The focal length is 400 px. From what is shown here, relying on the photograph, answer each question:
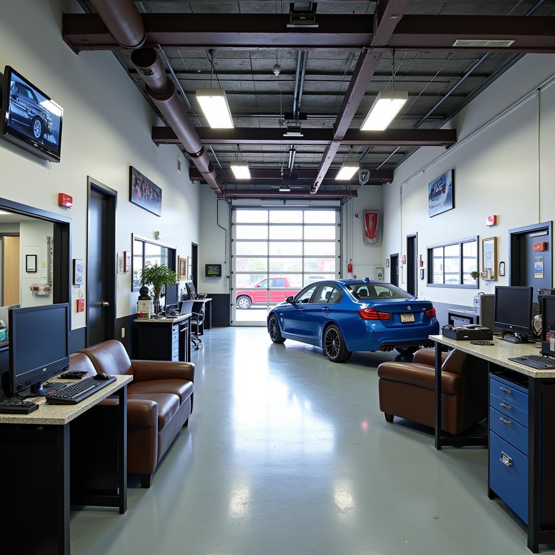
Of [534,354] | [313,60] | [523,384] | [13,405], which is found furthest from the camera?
[313,60]

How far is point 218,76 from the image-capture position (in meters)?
6.20

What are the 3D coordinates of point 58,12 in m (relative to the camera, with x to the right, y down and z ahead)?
(-2.10, -2.55, 3.80)

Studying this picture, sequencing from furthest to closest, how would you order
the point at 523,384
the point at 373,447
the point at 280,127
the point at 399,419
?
the point at 280,127, the point at 399,419, the point at 373,447, the point at 523,384

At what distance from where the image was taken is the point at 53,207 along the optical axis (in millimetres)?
3672

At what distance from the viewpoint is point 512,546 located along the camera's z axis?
2080 mm

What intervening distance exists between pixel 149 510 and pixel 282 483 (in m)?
0.87

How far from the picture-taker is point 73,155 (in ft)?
13.4

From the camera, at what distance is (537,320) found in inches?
129

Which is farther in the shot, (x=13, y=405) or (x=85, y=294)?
(x=85, y=294)

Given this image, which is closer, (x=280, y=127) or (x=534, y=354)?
(x=534, y=354)

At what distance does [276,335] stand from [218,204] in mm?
5457

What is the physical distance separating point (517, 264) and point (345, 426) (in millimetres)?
3701

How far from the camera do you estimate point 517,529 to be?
2227 millimetres

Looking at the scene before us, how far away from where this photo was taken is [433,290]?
28.5 ft

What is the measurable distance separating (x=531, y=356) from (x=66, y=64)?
4741mm

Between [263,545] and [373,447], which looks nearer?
[263,545]

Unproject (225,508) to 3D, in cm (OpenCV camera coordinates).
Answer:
(-31, 141, 240)

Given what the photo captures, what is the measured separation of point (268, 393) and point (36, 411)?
3231 mm

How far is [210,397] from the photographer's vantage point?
4.71 metres

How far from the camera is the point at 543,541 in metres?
2.05

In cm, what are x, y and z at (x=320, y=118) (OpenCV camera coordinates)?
(85, -311, 777)

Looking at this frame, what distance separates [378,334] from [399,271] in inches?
220
